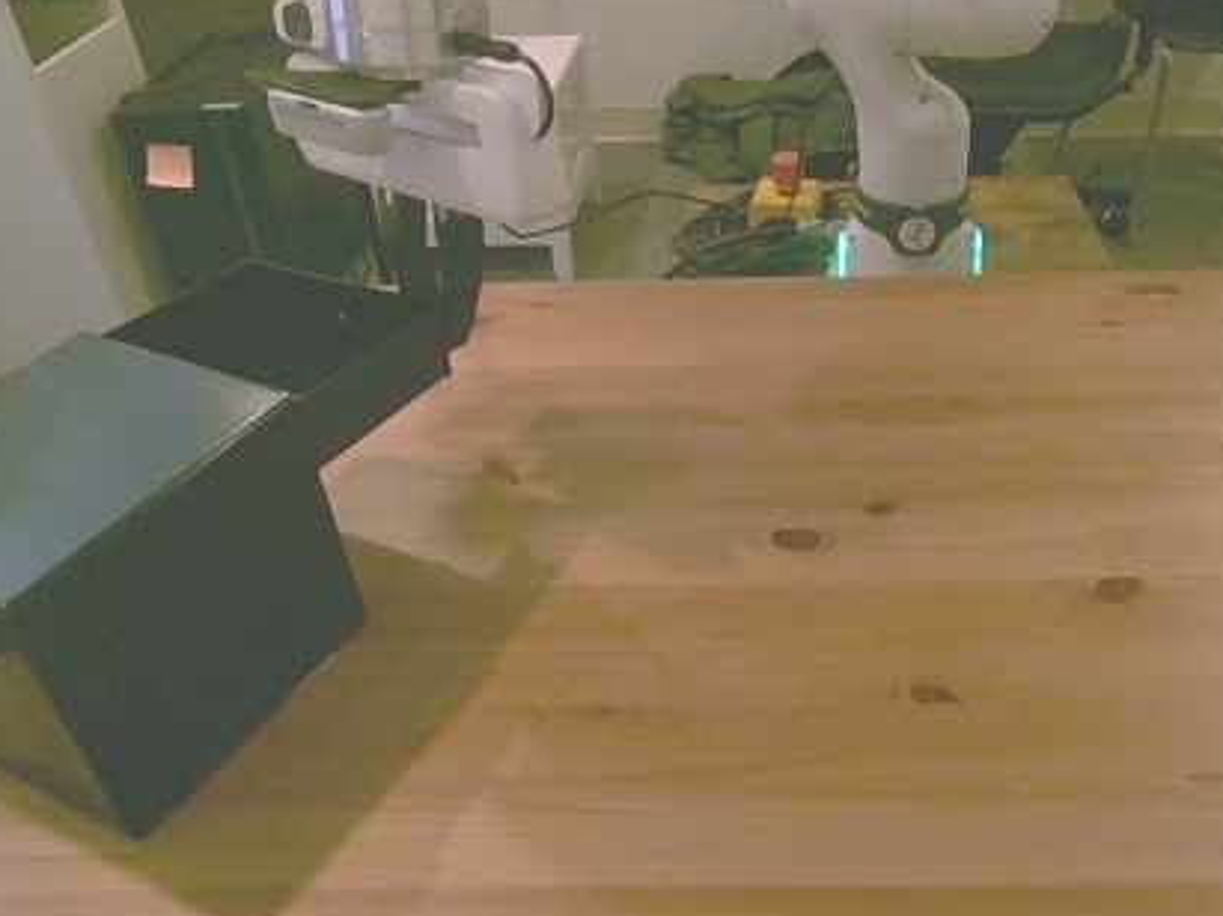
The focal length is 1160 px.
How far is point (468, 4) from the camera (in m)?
0.617
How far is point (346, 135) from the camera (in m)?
0.680
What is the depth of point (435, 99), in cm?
62.1
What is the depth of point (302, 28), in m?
0.644
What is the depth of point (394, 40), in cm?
60.2
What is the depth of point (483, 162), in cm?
61.5
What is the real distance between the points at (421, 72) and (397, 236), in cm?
11.4
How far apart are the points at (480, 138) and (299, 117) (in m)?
0.160
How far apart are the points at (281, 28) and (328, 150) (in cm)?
7.4
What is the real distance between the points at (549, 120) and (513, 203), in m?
0.048
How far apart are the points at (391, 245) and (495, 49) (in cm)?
16.1
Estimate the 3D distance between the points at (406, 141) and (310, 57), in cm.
7.6
